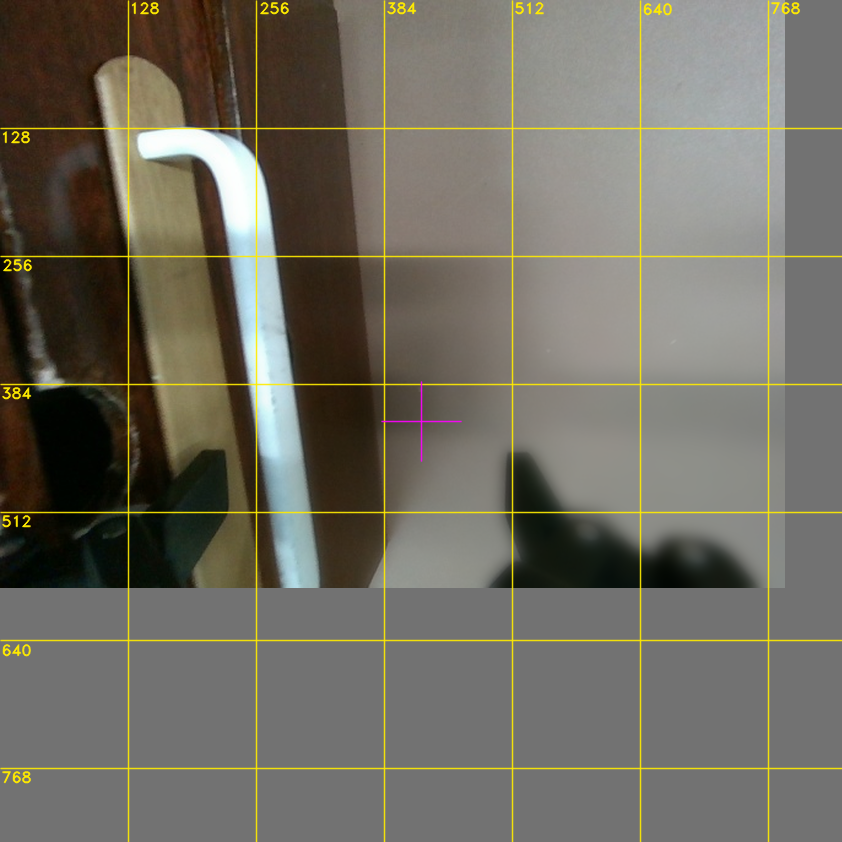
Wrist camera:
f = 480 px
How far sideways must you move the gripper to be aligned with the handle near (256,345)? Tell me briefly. Roughly 2.8 centimetres left for the handle near (256,345).
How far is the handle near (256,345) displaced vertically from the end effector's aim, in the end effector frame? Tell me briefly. 5.2 centimetres up in the wrist view.
